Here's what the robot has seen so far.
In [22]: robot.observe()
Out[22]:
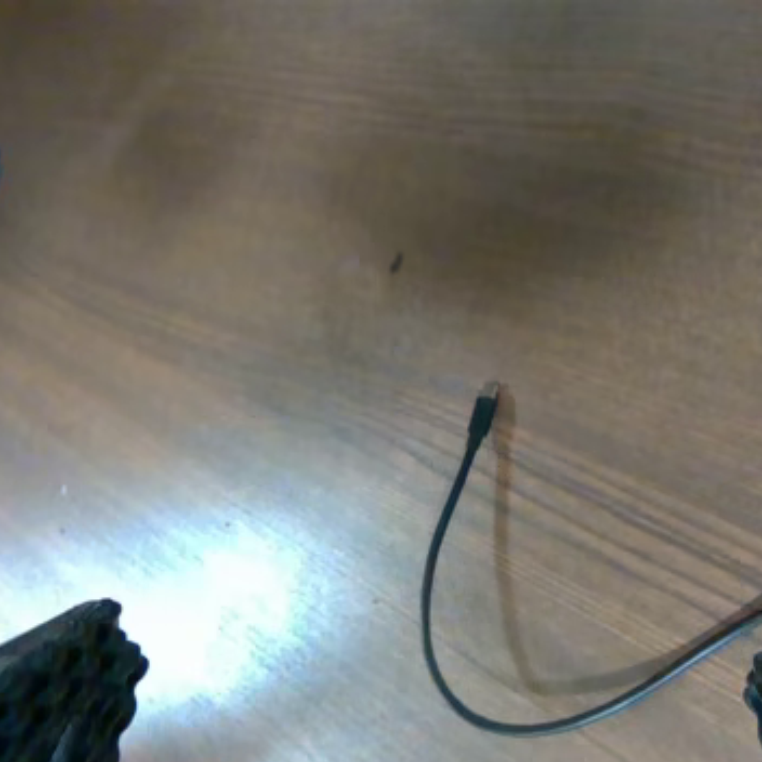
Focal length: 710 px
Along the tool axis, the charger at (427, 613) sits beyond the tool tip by 0.19 m.
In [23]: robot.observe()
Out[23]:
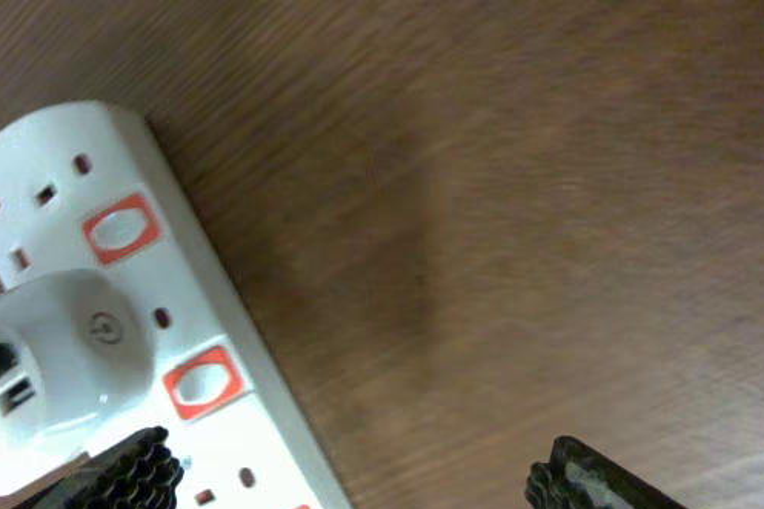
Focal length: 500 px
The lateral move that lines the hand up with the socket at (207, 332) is 0.05 m to the left.
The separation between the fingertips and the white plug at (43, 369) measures 0.08 m.
